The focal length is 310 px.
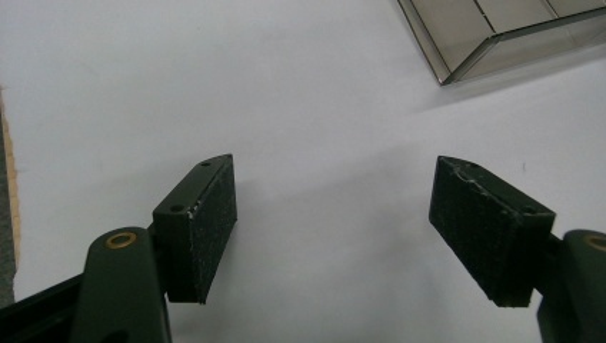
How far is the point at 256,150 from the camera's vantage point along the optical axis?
4.72 inches

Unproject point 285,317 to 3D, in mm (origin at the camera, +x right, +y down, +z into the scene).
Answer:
(-5, 49, 103)

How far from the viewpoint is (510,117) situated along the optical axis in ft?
0.446

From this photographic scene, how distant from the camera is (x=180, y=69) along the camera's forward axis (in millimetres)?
129

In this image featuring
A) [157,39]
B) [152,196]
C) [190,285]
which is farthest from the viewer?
[157,39]

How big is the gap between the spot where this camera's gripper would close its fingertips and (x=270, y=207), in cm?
2.3

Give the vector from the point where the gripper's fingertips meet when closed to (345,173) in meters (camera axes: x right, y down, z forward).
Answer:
(0.006, -0.006, 0.007)

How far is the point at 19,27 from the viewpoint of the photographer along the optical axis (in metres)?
0.128

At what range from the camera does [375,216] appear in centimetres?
11.6

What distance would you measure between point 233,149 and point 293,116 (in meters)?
0.028

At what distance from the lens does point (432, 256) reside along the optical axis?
10.5 centimetres

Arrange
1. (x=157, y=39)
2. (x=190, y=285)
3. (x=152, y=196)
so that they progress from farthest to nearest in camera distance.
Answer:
1. (x=157, y=39)
2. (x=152, y=196)
3. (x=190, y=285)

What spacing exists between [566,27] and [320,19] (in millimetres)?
100

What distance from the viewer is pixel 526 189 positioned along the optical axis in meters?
0.108

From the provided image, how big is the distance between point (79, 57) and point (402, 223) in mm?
146

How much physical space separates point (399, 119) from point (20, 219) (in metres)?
0.145

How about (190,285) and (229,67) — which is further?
(229,67)

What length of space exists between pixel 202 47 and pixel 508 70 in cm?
14.1

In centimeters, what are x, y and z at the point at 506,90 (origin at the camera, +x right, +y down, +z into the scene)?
(9.4, -3.7, 14.1)

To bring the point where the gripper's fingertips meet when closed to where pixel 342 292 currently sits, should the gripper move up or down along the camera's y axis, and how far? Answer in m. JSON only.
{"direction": "down", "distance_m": 0.035}

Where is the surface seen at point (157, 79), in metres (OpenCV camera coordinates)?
(-0.059, -0.038, 0.126)

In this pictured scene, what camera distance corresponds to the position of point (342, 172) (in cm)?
12.0

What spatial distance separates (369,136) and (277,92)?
0.042 metres

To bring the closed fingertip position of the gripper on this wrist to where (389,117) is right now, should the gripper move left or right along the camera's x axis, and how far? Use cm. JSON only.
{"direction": "right", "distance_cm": 2.6}

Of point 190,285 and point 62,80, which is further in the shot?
point 62,80

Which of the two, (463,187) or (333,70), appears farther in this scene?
(333,70)

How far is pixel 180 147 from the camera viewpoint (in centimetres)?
11.8
